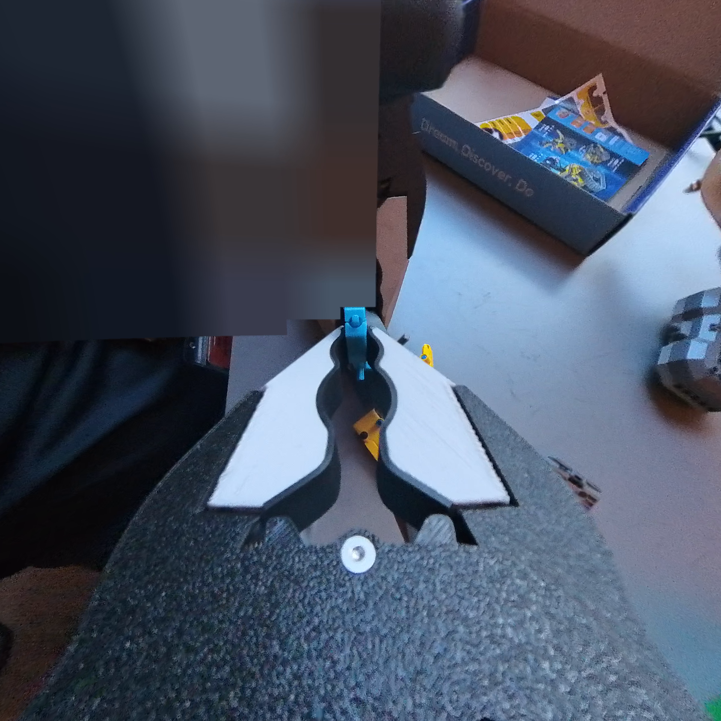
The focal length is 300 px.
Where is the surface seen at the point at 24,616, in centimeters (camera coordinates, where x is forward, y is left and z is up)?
(77.2, 85.6, -65.4)

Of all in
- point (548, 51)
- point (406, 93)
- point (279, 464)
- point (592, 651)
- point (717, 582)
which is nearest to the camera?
point (592, 651)

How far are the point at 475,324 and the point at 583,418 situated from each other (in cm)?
12.2

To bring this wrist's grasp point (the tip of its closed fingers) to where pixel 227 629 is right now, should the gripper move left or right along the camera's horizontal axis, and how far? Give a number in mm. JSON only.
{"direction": "left", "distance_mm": 19}

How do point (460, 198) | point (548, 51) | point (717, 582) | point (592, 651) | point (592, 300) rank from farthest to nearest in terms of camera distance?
point (548, 51), point (460, 198), point (592, 300), point (717, 582), point (592, 651)

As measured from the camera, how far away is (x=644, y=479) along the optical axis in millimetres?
244

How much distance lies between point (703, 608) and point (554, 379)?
18.1 cm

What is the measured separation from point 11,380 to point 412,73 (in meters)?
0.288

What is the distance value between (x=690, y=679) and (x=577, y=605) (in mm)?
292

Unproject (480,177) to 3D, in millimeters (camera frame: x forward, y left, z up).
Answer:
(341, -136, 207)

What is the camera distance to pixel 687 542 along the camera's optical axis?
228 millimetres

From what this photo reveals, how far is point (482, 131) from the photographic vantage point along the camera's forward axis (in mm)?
303

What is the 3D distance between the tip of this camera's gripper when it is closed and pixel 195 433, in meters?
0.241

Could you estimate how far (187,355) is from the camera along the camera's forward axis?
0.293 m

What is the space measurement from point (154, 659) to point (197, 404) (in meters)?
0.292

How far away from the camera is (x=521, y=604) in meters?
0.046

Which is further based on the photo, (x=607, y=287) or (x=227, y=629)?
(x=607, y=287)

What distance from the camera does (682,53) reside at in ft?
1.074

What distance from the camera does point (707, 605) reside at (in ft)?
0.702

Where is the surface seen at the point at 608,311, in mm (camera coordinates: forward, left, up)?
(299, -245, 48)

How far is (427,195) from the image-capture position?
1.156 feet

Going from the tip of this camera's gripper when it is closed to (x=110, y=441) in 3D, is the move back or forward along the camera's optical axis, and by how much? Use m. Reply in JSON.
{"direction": "forward", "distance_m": 0.096}

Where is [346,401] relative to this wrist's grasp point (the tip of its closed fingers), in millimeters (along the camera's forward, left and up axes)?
(112, 12, -50)

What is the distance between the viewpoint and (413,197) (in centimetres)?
19.5

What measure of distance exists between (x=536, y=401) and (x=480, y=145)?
26.8 cm

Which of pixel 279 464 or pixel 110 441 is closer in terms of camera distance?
pixel 279 464

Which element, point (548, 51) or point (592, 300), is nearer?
point (592, 300)
